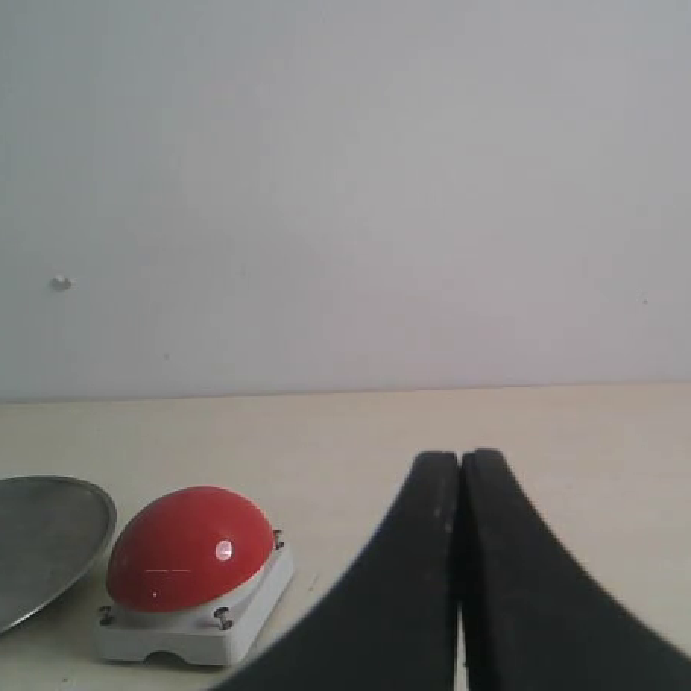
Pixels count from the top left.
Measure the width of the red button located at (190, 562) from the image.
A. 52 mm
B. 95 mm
B
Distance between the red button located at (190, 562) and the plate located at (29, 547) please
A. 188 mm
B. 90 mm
A
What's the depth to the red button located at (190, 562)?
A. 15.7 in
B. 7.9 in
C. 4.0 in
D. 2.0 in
A
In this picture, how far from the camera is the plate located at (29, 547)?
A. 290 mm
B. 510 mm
B
